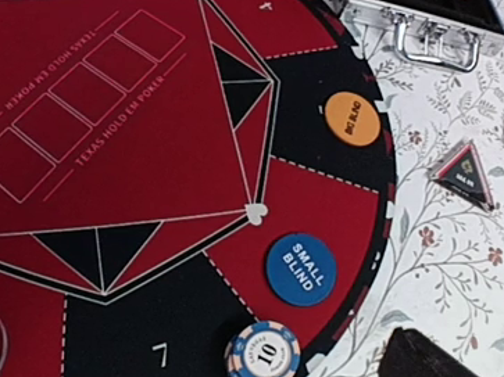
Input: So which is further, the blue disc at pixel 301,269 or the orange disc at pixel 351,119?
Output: Ranking the blue disc at pixel 301,269 and the orange disc at pixel 351,119 by depth, the farther comes out as the orange disc.
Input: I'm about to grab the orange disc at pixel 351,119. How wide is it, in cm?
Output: The orange disc at pixel 351,119 is approximately 5.0 cm in width.
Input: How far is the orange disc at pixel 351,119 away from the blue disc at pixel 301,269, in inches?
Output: A string stretched from the orange disc at pixel 351,119 to the blue disc at pixel 301,269 would measure 5.2 in.
